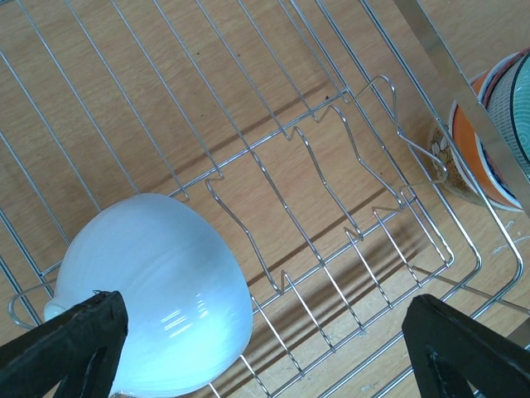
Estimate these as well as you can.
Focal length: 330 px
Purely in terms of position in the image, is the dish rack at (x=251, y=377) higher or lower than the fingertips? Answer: Lower.
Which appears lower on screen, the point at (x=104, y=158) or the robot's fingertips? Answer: The robot's fingertips.
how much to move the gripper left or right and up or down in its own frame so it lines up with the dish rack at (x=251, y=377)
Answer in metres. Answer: 0.012 metres to the left, then 0.180 metres down.
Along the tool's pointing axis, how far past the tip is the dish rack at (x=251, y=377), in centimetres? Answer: 10.4 centimetres.
